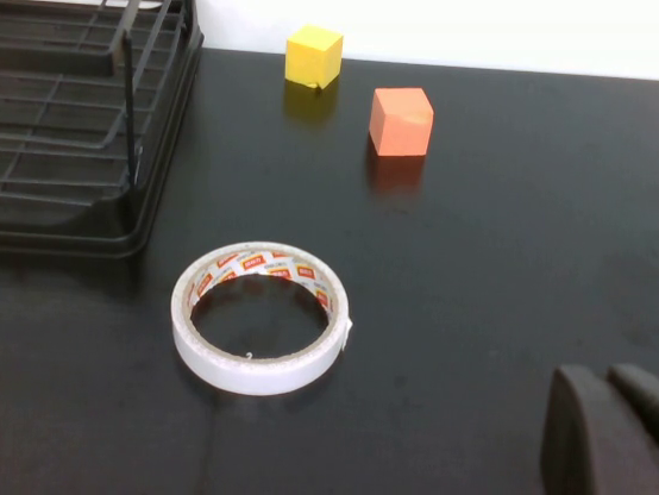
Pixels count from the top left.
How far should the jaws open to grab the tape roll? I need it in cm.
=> 9.1 cm
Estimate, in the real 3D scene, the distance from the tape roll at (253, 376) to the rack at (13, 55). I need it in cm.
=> 18.9 cm
